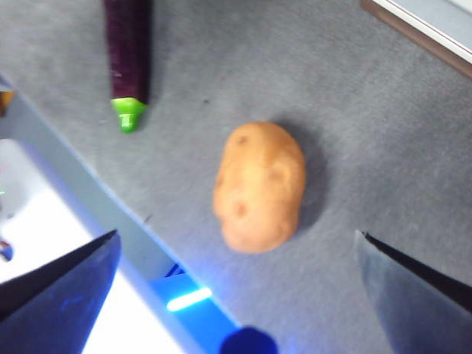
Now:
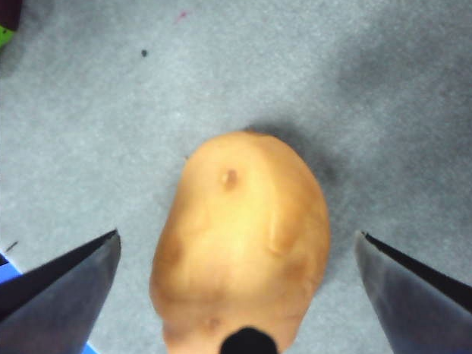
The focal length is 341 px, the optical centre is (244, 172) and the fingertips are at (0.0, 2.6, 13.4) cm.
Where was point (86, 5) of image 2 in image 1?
[178, 85]
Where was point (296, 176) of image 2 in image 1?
[275, 134]
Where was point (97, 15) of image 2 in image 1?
[183, 89]
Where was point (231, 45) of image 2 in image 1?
[248, 86]
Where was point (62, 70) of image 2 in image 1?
[169, 119]
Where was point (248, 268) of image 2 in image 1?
[251, 176]
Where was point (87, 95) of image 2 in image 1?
[181, 129]
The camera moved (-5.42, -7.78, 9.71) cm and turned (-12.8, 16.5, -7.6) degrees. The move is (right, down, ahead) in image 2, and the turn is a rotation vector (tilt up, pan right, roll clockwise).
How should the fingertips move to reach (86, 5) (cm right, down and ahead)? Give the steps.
Same point in image 1: (178, 85)
Lens distortion: small
Corrected for the turn = (178, 85) rotated by (12.8, -16.5, 7.6) degrees = (75, -35)
Disparity in y = -35 - 5 = -40 px
Pixels from centre = -35 - 172 = -207 px
Depth = (focal length × move down - pixels from centre × move ahead) / disparity = (341 × (-7.78) - (-207) × 9.71) / (-40) = (-2652.98 - (-2009.97)) / (-40) = -643.01 / (-40) = 16.1 cm
Right of the camera = (x - centre x) × depth / focal length = (86 - 244) × 16.1 / 341 = -7.5 cm
Down from the camera = (y - centre y) × depth / focal length = (5 - 172) × 16.1 / 341 = -7.9 cm
Offset = (right, down, depth) - fingertips = (-7.5, -7.9, 16.1) - (0.0, 2.6, 13.4) = (-7.5, -10.5, 2.7) cm
Between the fingers? no
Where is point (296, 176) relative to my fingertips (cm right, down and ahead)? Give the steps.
Same point in image 1: (275, 134)
Lens distortion: small
Corrected for the turn = (275, 134) rotated by (12.8, -16.5, 7.6) degrees = (185, 50)
Disparity in y = 50 - 176 = -126 px
Pixels from centre = 50 - 172 = -122 px
Depth = (focal length × move down - pixels from centre × move ahead) / disparity = (341 × (-7.78) - (-122) × 9.71) / (-126) = (-2652.98 - (-1184.62)) / (-126) = -1468.36 / (-126) = 11.7 cm
Right of the camera = (x - centre x) × depth / focal length = (296 - 244) × 11.7 / 341 = 1.8 cm
Down from the camera = (y - centre y) × depth / focal length = (176 - 172) × 11.7 / 341 = 0.1 cm
Offset = (right, down, depth) - fingertips = (1.8, 0.1, 11.7) - (0.0, 2.6, 13.4) = (1.8, -2.5, -1.7) cm
Between the fingers? no
